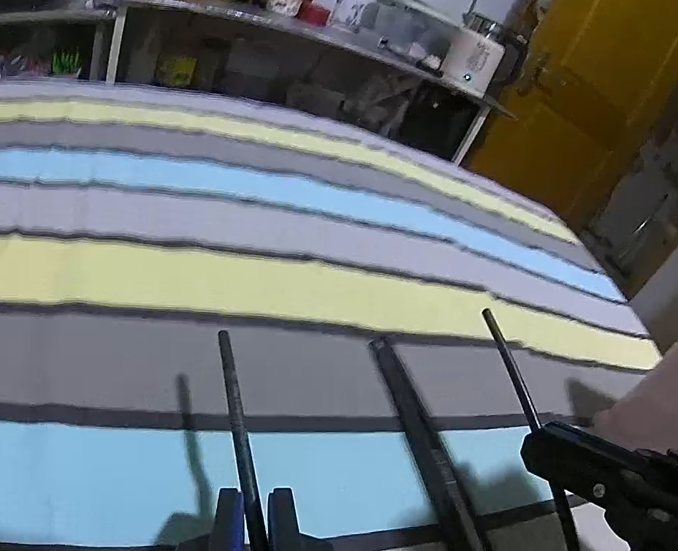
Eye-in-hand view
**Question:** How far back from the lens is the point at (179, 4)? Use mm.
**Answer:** 833 mm

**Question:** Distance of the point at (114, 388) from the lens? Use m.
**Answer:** 0.146 m

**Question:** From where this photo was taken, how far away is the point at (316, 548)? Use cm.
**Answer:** 8.3 cm

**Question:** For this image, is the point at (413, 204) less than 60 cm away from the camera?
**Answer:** yep

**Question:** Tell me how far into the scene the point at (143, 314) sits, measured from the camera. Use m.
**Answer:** 0.178 m

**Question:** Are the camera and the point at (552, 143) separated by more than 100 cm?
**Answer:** yep

